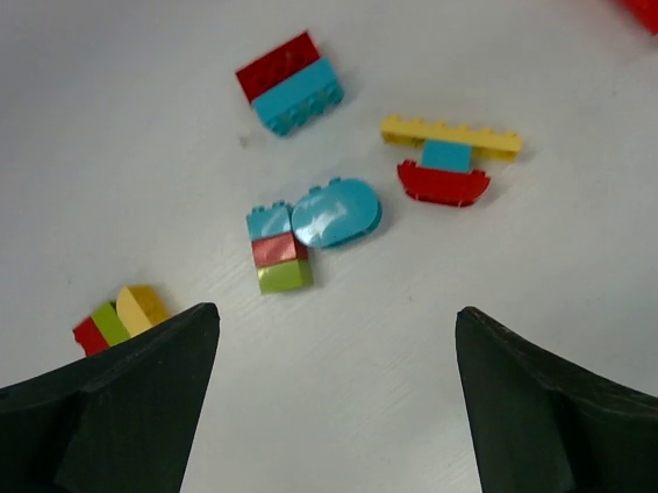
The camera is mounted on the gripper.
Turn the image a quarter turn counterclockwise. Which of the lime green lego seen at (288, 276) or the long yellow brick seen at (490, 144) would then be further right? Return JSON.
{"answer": "the lime green lego"}
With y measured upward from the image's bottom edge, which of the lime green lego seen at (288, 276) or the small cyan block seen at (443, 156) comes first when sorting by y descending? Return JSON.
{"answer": "the small cyan block"}
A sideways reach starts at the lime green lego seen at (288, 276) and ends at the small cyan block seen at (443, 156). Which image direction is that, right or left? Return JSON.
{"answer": "right"}
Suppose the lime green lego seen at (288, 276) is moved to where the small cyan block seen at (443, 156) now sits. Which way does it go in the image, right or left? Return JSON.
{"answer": "right"}
